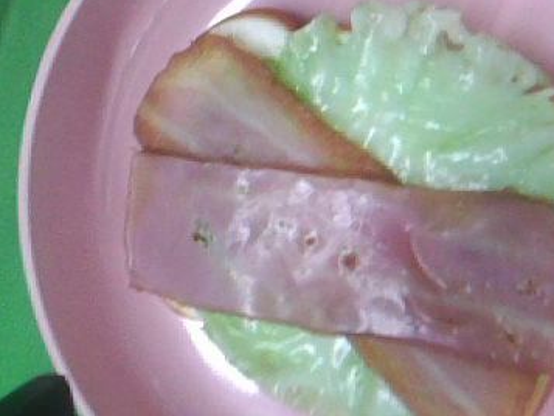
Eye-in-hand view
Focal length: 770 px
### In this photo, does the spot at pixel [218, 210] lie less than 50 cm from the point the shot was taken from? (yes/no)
Yes.

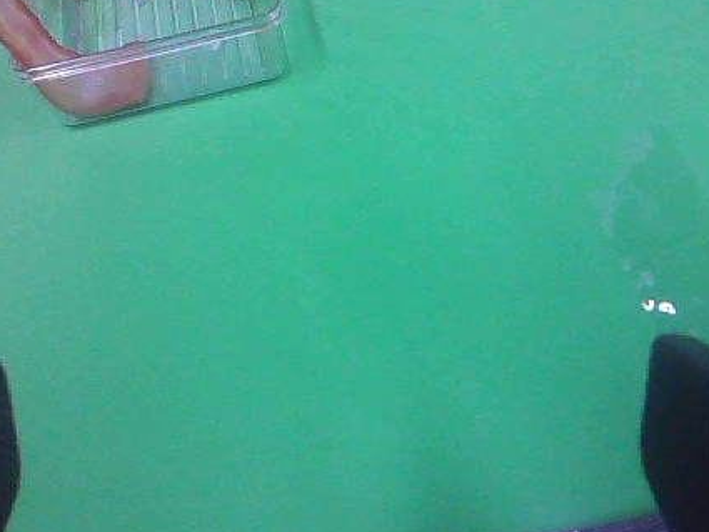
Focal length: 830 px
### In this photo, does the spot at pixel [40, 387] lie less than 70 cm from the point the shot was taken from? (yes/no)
Yes.

